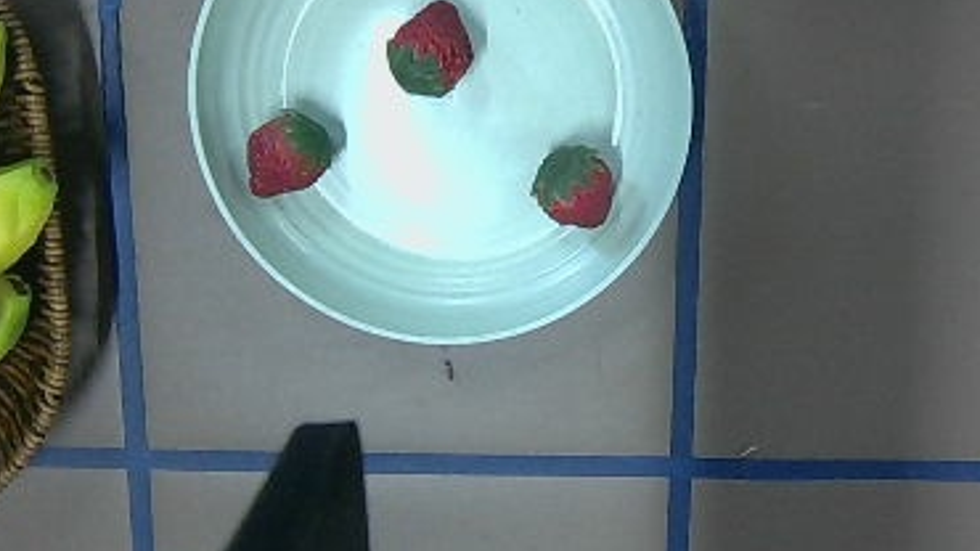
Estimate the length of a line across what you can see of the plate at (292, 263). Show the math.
True size ≈ 19.6 cm
Edges: (189, 98), (692, 98)
Size in the image = 692 − 189 = 503 px
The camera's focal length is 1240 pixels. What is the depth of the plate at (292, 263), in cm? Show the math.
Depth = focal length × true size / size in the image = 1240 × 19.6 / 503 = 48.3 cm
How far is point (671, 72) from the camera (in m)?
0.484
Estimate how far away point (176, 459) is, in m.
0.538
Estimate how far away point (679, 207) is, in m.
0.518
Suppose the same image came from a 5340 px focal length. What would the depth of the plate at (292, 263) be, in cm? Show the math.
Depth = focal length × true size / size in the image = 5340 × 19.6 / 503 = 208.1 cm
